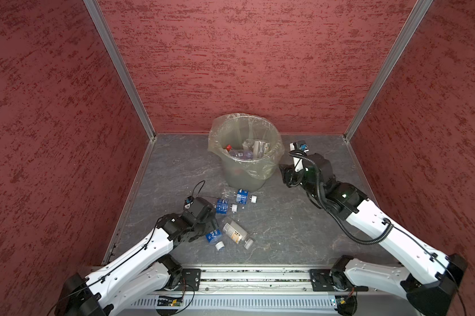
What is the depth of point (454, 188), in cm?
64.9
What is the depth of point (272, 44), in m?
0.853
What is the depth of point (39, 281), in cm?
57.9
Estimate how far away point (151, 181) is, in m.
1.043
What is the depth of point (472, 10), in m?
0.600
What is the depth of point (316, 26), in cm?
80.0
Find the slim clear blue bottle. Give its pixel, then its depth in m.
(248, 154), 0.958 m
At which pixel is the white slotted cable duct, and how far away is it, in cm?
(159, 302), 74.4 cm
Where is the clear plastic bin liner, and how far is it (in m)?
(230, 128), 0.939 m
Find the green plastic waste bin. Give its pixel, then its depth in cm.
(236, 140), 100.4 cm
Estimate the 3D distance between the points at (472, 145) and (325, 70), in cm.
57.8
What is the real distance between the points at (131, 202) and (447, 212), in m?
1.254
